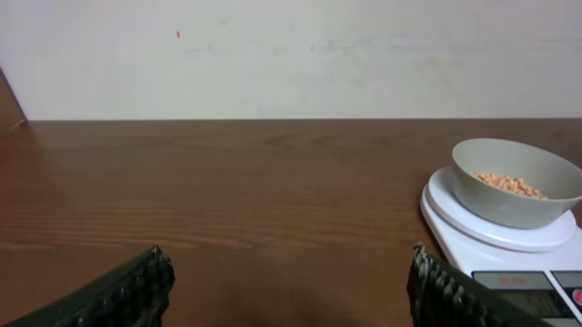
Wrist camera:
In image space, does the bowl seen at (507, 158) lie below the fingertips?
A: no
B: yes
A: no

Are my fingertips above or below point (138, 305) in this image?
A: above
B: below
A: above

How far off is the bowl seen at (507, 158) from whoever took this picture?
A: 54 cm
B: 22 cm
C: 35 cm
C: 35 cm

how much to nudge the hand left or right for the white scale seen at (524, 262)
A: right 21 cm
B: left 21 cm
A: right 21 cm

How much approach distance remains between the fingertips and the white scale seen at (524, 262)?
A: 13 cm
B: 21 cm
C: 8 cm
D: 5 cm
A: 13 cm

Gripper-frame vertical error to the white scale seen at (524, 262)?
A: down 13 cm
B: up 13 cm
A: down 13 cm

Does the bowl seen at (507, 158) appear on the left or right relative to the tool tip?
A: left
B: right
B: right

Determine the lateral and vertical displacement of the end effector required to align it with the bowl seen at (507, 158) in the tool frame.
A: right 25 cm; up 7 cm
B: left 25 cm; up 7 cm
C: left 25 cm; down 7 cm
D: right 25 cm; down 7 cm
D: right 25 cm; down 7 cm

